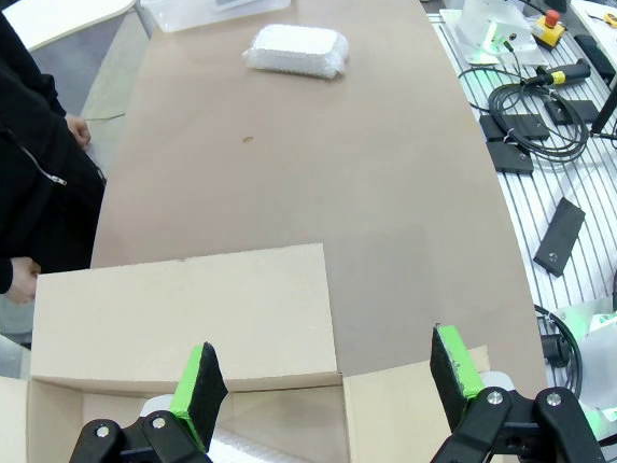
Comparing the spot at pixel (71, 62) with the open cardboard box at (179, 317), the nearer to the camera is the open cardboard box at (179, 317).
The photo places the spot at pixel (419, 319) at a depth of 0.438 m.
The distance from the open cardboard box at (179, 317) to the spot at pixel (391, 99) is 0.457 m.
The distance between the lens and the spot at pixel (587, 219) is 0.614 m.
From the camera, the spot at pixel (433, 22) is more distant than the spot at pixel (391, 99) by 0.328 m.
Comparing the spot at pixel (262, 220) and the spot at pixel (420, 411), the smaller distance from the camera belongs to the spot at pixel (420, 411).
